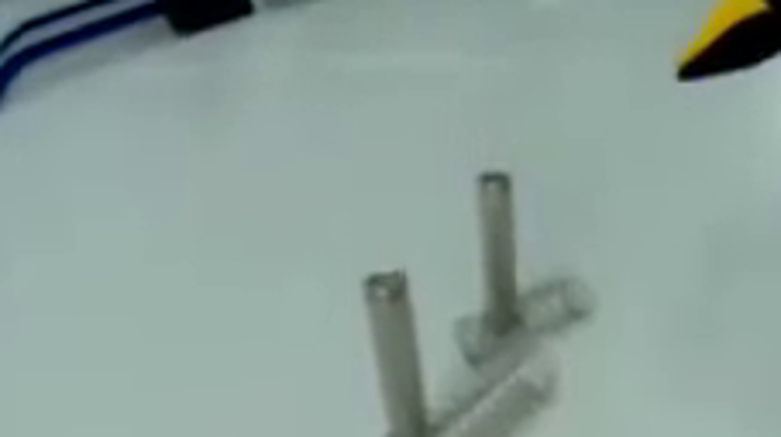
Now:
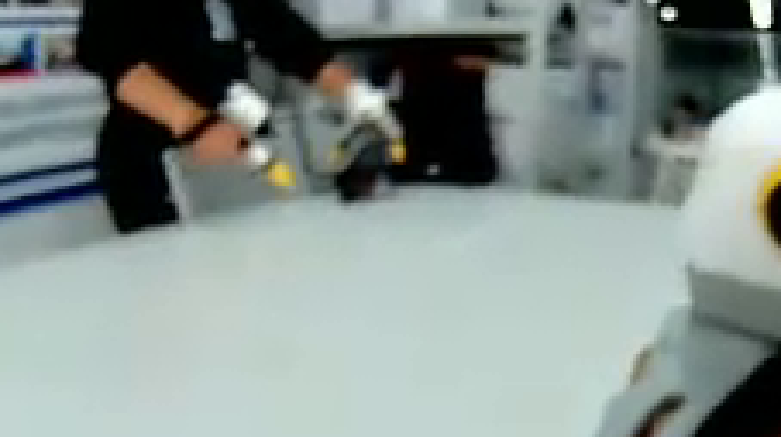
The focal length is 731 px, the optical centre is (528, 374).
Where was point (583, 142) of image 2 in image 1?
out of view
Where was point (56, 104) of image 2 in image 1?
out of view
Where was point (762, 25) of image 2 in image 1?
out of view
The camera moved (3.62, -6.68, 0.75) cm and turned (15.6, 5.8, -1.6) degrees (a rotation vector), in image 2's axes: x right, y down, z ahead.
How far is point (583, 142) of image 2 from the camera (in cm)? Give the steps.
In image 1: out of view, so can't triangulate
Depth by eye ≈ 292.4 cm
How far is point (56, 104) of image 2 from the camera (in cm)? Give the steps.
In image 1: out of view, so can't triangulate
Depth by eye ≈ 189.3 cm
